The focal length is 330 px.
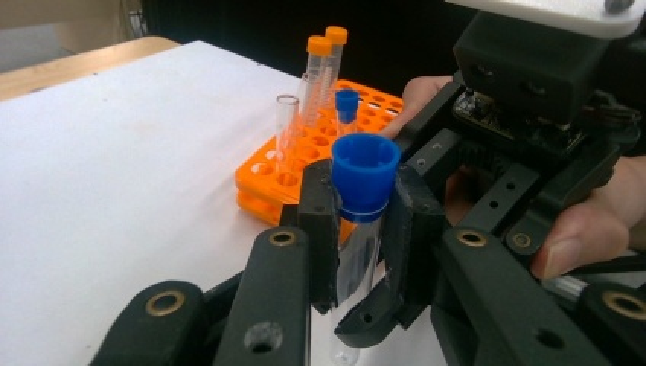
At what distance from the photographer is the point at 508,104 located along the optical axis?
0.127 metres

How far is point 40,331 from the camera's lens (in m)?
0.195

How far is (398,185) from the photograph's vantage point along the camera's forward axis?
9.0 cm

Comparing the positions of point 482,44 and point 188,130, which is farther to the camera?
point 188,130

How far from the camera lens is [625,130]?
0.114m

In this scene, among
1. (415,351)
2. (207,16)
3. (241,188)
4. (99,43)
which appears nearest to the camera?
(415,351)

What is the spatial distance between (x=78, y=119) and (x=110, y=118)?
30 millimetres

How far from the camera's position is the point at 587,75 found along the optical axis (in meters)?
0.094

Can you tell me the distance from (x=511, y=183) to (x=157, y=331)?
0.395 ft

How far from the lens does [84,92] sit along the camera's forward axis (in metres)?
0.390

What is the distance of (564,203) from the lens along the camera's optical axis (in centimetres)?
10.8

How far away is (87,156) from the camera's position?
12.26 inches

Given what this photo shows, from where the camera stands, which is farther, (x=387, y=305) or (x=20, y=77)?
(x=20, y=77)

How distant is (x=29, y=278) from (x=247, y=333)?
252 millimetres

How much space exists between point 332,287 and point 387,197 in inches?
1.13

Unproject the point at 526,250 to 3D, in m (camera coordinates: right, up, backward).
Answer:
(0.065, -0.021, -0.104)

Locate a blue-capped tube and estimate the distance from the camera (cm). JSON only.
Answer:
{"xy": [346, 102], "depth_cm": 21.9}

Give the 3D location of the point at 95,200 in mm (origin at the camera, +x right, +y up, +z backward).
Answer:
(-190, -15, -274)

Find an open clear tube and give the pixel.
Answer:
[287,125]
